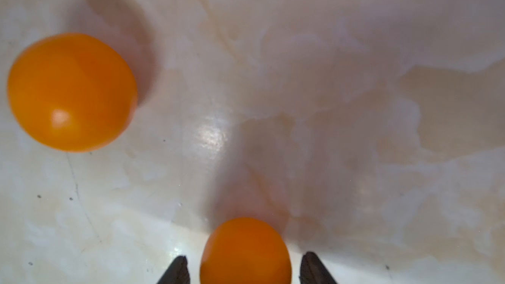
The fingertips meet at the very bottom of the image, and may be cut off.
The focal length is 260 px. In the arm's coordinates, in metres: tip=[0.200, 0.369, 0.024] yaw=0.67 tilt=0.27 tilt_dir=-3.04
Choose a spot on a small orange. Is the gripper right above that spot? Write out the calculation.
Small orange: at (245, 272)
Spot straight below the gripper: (243, 269)
Gap right in the picture ≈ 0.003 m
Gap up in the picture ≈ 0.010 m
Picture right, in the arm's axes = (cos(yaw), sin(yaw)) = (cos(0.67), sin(0.67)) = (0.784, 0.621)
Picture up, in the arm's axes = (-sin(yaw), cos(yaw)) = (-0.621, 0.784)
Move = gap right * picture right + gap up * picture up = 0.003 * (0.784, 0.621) + 0.010 * (-0.621, 0.784) = (-0.004, 0.010) m
Target = tip + move = (0.200, 0.369) + (-0.004, 0.010) = (0.196, 0.379) m
Distance to move = sqrt((-0.004)^2 + 0.010^2) = 0.011 m
Lined up (within 0.02 m)? 0.011 < 0.02, so yes
